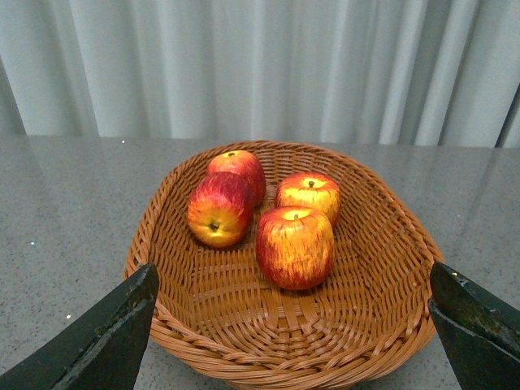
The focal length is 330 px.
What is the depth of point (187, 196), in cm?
36.3
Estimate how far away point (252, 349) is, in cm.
23.3
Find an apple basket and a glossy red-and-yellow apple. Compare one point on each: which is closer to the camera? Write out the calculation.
Apple basket: at (246, 332), depth ~ 24.5 cm
Glossy red-and-yellow apple: at (242, 162), depth ~ 36.5 cm
Compare the depths: 24.5 < 36.5
Closer: apple basket
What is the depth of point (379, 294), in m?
0.27
